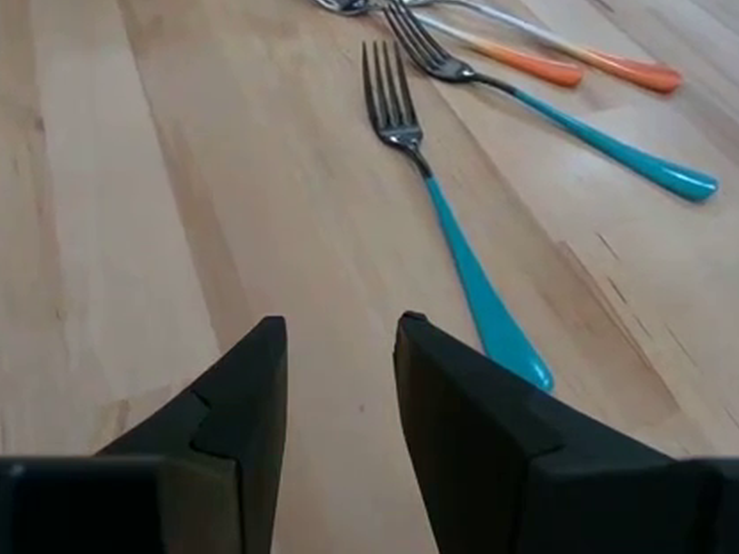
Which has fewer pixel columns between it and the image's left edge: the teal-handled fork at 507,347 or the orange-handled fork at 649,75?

the teal-handled fork

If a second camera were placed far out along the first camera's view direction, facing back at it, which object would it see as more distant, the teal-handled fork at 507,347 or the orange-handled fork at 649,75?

the teal-handled fork

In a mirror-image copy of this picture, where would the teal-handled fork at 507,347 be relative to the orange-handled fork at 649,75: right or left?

right

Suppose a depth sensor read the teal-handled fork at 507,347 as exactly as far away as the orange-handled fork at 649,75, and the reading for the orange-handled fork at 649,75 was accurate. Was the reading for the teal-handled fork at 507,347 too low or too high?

too high

